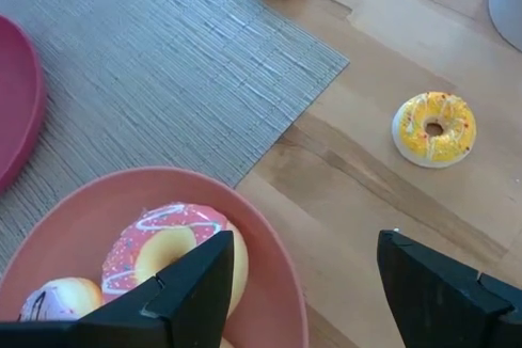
how far should the hand go to the side and up or down to be in front of the yellow donut @ (435, 151)
Answer in cm. Digits only. Count left and down as positive. -> (-8.1, -0.6)
Compute the lateral displacement of the lighter pink plate @ (64, 249) from the center of the fingertips. Answer in cm. Digits only. Positive means left. -> +15.6
Looking down the gripper's axis, how far ahead of the tips is the yellow donut @ (435, 151) (cm)? Digits only. -> 10.6
Tell me the along-axis distance from the gripper's tips to the lighter pink plate @ (64, 249). Answer in cm. Digits only. -> 10.8
